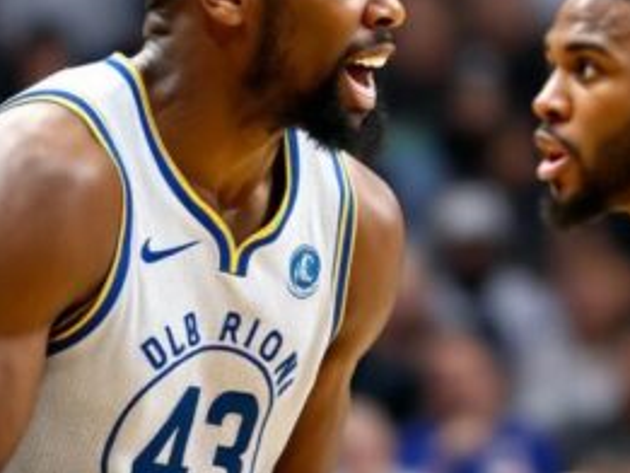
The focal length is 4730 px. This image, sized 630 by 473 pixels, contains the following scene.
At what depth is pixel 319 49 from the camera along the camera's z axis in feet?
27.9

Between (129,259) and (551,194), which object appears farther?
(551,194)

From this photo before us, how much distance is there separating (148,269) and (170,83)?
1.55 feet

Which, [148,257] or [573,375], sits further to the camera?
[573,375]

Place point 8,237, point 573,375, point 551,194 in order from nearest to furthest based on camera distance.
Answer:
point 8,237 → point 551,194 → point 573,375

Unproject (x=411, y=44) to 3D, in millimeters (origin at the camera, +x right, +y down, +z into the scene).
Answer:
(454, -902, 22238)

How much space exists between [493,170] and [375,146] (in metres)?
12.6

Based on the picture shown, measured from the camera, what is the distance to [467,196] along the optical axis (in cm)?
2093

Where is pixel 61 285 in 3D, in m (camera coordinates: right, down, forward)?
(-0.42, 0.08, 7.89)

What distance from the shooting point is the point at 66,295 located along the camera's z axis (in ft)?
26.1

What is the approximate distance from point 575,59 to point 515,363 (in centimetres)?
1087

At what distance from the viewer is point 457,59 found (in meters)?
22.4

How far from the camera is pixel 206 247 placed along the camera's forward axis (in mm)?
8495

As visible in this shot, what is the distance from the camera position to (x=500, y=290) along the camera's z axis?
20.9 meters

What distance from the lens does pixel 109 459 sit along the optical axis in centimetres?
833

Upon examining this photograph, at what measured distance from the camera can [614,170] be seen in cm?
972

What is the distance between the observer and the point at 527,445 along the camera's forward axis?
61.5 feet

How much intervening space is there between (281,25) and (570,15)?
5.27 ft

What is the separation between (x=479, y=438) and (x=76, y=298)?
10.7 metres

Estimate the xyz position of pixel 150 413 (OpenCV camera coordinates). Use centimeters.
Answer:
(-29, 31, 835)

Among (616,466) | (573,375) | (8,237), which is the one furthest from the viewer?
(573,375)

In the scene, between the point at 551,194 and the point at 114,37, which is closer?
the point at 551,194

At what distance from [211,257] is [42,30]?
12689mm
